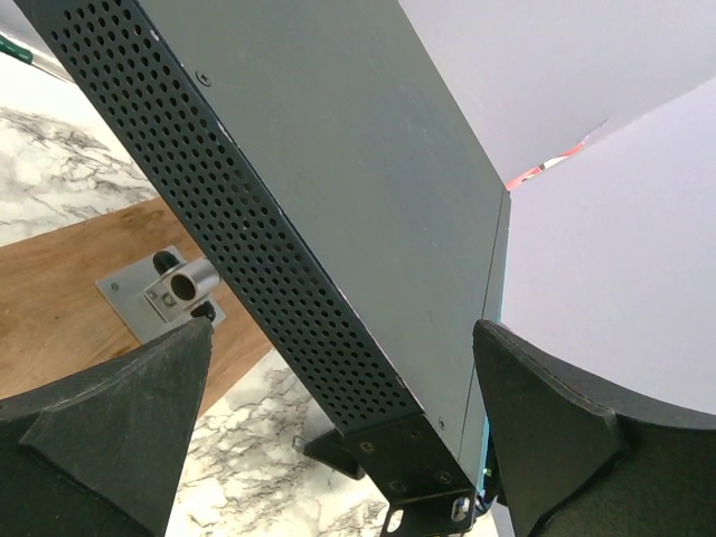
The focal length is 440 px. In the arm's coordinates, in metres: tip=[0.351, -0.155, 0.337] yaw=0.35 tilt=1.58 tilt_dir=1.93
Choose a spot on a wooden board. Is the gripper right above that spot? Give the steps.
Wooden board: pixel (60, 329)
Where the gripper would land: (339, 330)
Offset right in the picture ≈ -0.030 m
Offset up in the picture ≈ 0.122 m
Picture right, in the arm's axes = (cos(yaw), sin(yaw)) = (cos(0.35), sin(0.35)) = (0.939, 0.343)
Picture up, in the arm's axes = (-sin(yaw), cos(yaw)) = (-0.343, 0.939)
Move = offset right · picture right + offset up · picture up = -0.030 · (0.939, 0.343) + 0.122 · (-0.343, 0.939) = (-0.070, 0.104) m
Target = tip + move = (0.351, -0.155) + (-0.070, 0.104) = (0.281, -0.051) m
Distance to move = √((-0.070)² + 0.104²) = 0.125 m
Lined up (within 0.02 m)? 0.125 ≥ 0.02, so no
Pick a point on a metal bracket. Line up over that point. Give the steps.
Metal bracket: pixel (162, 290)
Where the gripper would land: (339, 330)
Offset right in the picture ≈ 0.031 m, ignoring height (the point only appears left of the landing spot because of the viewpoint)
Offset up in the picture ≈ 0.188 m
Picture right, in the arm's axes = (cos(yaw), sin(yaw)) = (cos(0.35), sin(0.35)) = (0.939, 0.343)
Picture up, in the arm's axes = (-sin(yaw), cos(yaw)) = (-0.343, 0.939)
Move = offset right · picture right + offset up · picture up = 0.031 · (0.939, 0.343) + 0.188 · (-0.343, 0.939) = (-0.035, 0.187) m
Target = tip + move = (0.351, -0.155) + (-0.035, 0.187) = (0.316, 0.032) m
Distance to move = √((-0.035)² + 0.187²) = 0.190 m
Lined up before the move (within 0.02 m)? 0.190 ≥ 0.02, so no
